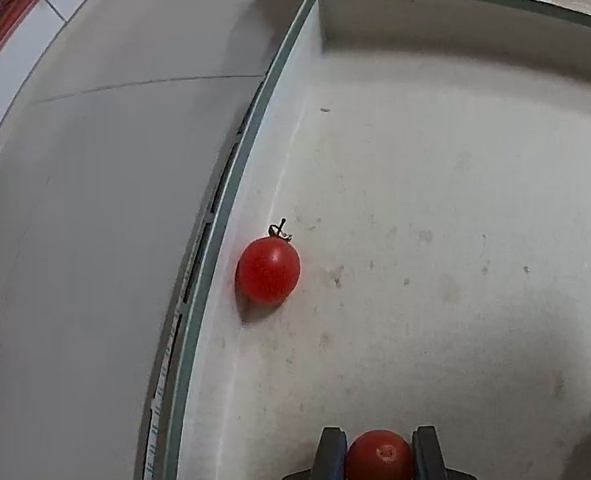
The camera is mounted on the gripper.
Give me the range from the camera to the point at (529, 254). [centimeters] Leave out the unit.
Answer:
12.8
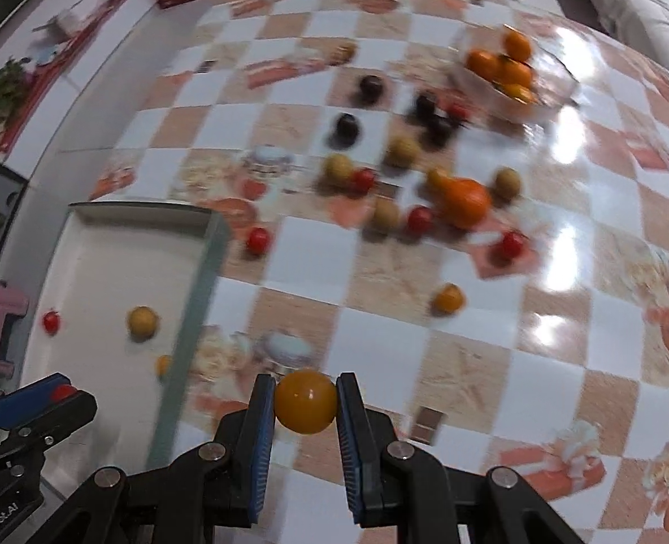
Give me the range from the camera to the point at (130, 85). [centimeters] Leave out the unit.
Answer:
132.0
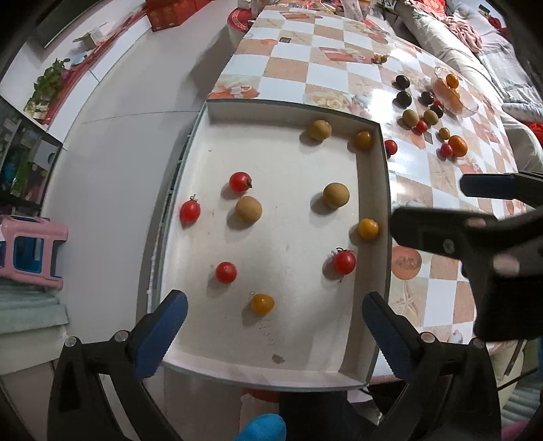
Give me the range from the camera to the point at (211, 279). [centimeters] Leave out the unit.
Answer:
19.7
